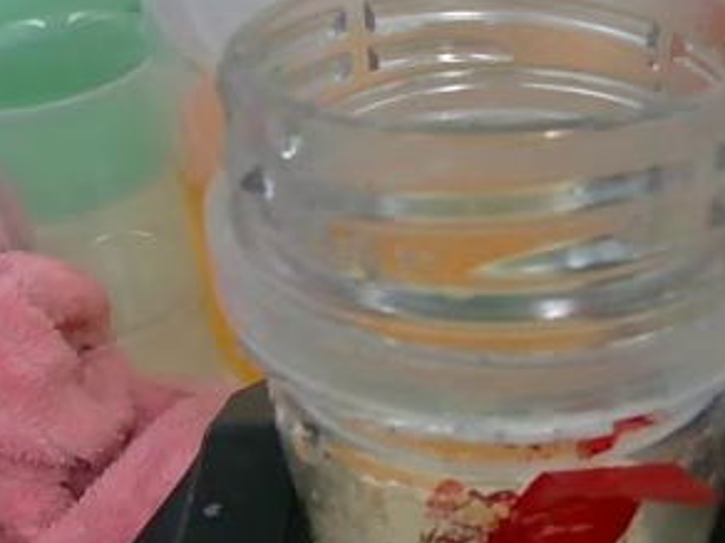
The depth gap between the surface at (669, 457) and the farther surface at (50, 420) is 20 centimetres.
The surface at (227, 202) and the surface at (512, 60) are 3 centimetres apart.
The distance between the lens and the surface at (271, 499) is 7 centimetres.
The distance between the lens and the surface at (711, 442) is 6 centimetres.
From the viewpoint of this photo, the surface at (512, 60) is 8 centimetres away.
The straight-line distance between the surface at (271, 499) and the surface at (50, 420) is 21 centimetres.
